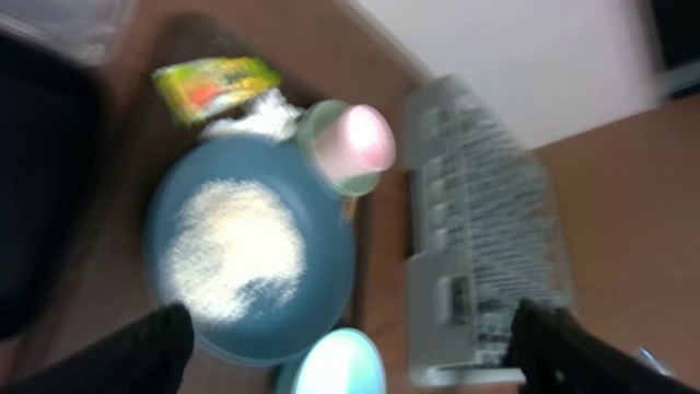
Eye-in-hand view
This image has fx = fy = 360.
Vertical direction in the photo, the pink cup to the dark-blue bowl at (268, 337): down.
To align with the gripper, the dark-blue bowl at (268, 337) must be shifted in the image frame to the right.
